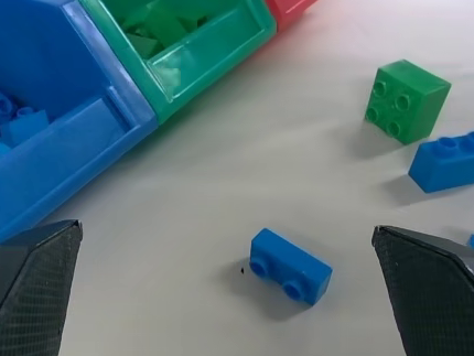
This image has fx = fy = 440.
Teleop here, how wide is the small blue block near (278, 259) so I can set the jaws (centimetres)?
1.7 centimeters
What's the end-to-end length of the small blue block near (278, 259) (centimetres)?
3.3 centimeters
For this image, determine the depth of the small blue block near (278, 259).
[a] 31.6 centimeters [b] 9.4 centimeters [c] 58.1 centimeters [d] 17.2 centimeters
[d]
